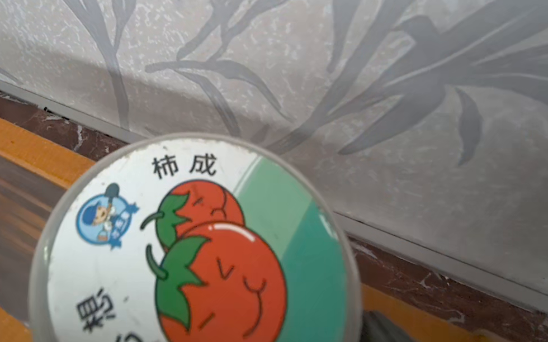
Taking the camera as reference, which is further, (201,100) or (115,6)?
(201,100)

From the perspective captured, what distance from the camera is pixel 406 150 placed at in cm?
48.1

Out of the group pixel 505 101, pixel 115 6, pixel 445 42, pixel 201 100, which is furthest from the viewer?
pixel 201 100

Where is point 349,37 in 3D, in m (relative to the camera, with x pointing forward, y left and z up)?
(0.396, -0.071, 0.126)

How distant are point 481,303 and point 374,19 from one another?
0.333m

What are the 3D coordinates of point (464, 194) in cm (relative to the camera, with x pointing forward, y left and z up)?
(50.4, -20.0, -1.8)

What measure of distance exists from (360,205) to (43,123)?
1.699 feet

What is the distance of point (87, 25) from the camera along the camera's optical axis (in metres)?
0.474

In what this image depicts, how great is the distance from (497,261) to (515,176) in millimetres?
138

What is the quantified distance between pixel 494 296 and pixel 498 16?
315 mm

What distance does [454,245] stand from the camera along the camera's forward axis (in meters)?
0.568

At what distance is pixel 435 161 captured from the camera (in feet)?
1.576

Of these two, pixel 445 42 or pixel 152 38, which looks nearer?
pixel 445 42

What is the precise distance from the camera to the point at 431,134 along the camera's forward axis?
17.93 inches

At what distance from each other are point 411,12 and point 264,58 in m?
0.151

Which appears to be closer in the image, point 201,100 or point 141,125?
point 201,100

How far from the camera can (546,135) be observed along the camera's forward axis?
1.384ft

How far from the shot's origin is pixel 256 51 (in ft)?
1.428

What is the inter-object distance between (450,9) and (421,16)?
2.0cm

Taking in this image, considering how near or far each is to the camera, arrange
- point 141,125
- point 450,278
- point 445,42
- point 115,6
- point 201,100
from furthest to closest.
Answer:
point 141,125
point 450,278
point 201,100
point 115,6
point 445,42

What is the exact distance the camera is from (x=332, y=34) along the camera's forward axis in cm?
39.8

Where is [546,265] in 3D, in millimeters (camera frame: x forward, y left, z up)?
(545, -290, -90)

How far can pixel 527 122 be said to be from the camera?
1.370ft
